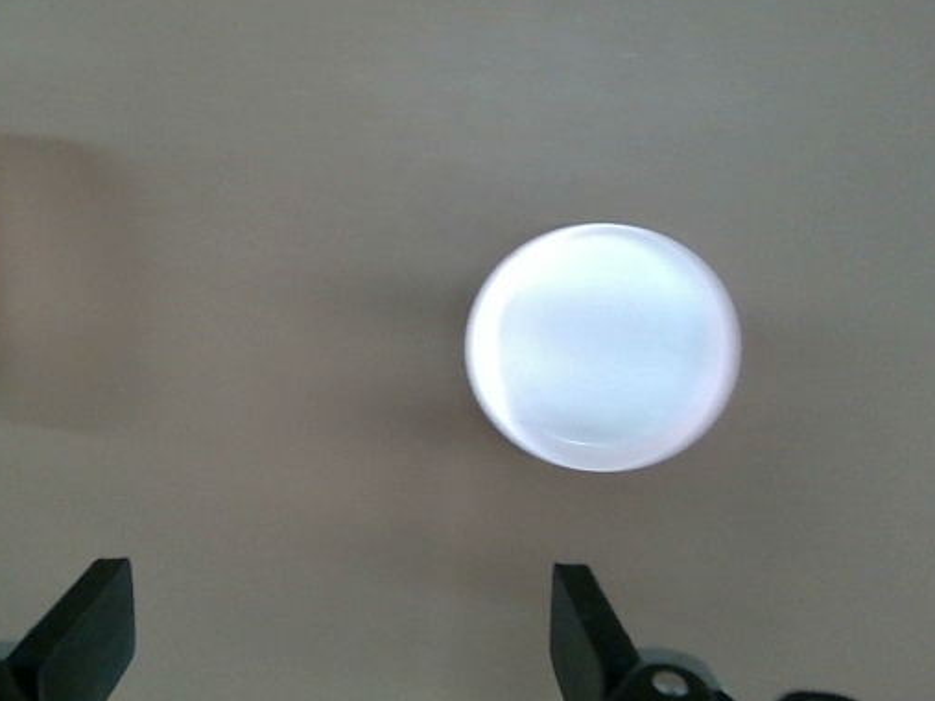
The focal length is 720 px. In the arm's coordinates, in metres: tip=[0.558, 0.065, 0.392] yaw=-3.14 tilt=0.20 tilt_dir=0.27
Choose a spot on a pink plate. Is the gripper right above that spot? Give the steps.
Pink plate: pixel (603, 347)
Going straight down, the gripper lands at: (476, 315)
Gap right in the picture ≈ 0.093 m
Gap up in the picture ≈ -0.023 m
Picture right, in the arm's axes = (cos(yaw), sin(yaw)) = (cos(-3.14), sin(-3.14)) = (-1.000, -0.002)
Picture up, in the arm's axes = (-sin(yaw), cos(yaw)) = (0.002, -1.000)
Move = gap right * picture right + gap up * picture up = 0.093 * (-1.000, -0.002) + (-0.023) * (0.002, -1.000) = (-0.093, 0.023) m
Target = tip + move = (0.558, 0.065) + (-0.093, 0.023) = (0.465, 0.088) m
Distance to move = sqrt((-0.093)^2 + 0.023^2) = 0.096 m
Lined up (within 0.02 m)? 0.096 >= 0.02, so no
